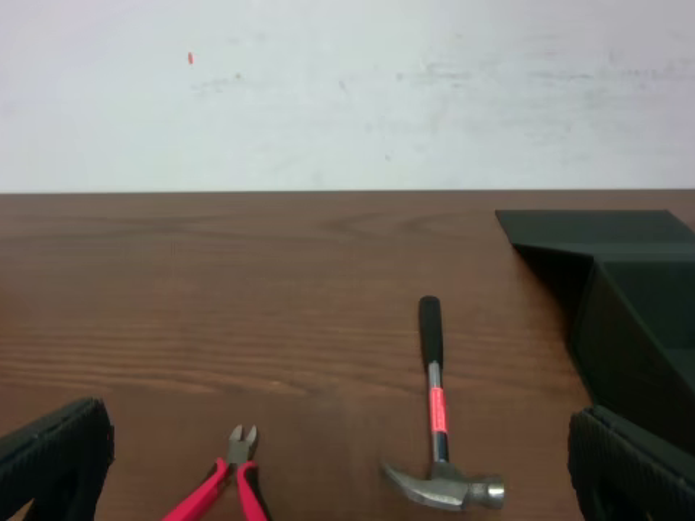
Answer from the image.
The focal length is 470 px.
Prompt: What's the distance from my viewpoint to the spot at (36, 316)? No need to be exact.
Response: 40 cm

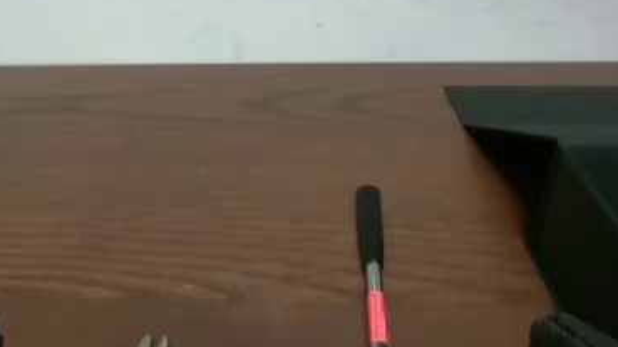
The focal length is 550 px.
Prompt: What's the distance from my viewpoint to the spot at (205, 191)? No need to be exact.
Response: 41 cm

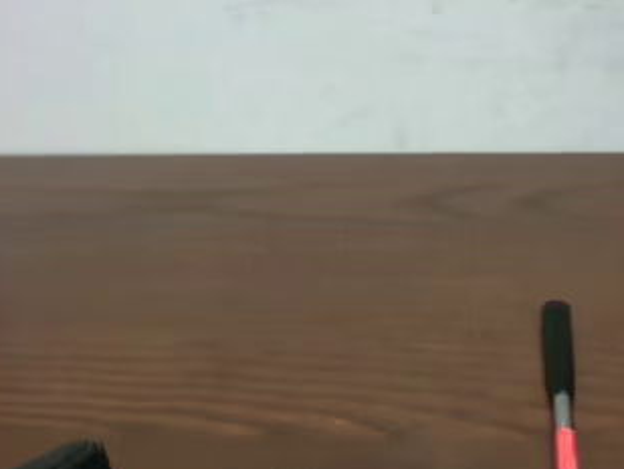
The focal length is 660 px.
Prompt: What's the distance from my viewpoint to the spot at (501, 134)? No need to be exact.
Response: 57 cm

